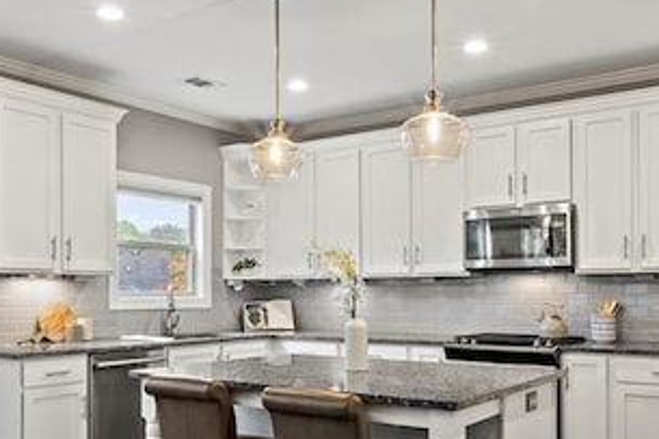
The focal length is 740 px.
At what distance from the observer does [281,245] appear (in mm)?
6558

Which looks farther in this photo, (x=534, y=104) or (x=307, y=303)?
(x=307, y=303)

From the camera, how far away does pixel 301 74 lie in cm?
533

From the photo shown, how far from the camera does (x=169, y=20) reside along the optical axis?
4335 millimetres

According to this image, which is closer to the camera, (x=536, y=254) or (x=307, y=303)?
(x=536, y=254)

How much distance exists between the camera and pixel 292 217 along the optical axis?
6512 millimetres

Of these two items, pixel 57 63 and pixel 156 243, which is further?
pixel 156 243

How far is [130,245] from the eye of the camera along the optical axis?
19.3ft

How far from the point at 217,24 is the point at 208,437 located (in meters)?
2.50

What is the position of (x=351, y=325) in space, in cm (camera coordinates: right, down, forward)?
(9, 47, 322)

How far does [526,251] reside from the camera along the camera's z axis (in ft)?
17.0

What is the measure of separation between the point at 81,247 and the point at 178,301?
1.25 meters

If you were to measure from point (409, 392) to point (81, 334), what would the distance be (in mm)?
3137

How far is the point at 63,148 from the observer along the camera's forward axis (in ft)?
16.5

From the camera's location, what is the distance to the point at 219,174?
6.64 meters

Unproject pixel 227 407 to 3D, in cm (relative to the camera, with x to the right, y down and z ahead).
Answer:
(-39, 73, 283)

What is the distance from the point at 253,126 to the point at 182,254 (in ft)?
4.56

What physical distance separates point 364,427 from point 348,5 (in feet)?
8.10

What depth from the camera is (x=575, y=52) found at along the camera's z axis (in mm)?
4834

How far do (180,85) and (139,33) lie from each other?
1055 millimetres

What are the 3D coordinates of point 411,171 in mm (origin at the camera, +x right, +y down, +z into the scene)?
(639, -358, 5860)
